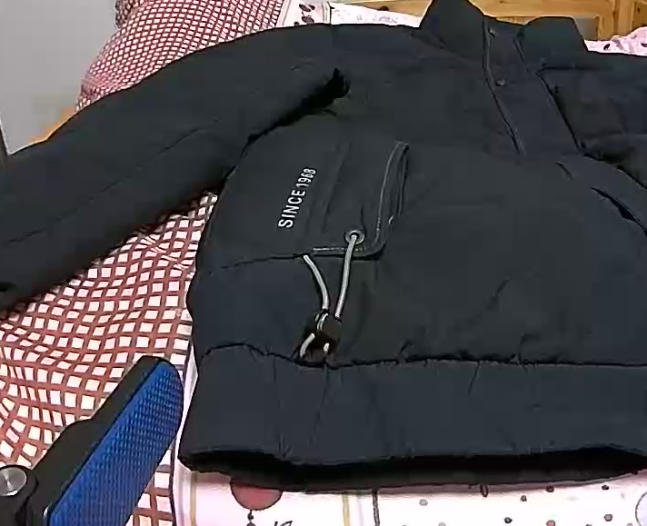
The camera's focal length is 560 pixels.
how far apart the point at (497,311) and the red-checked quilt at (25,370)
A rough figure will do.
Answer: My estimate is 22 centimeters.
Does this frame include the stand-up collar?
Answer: yes
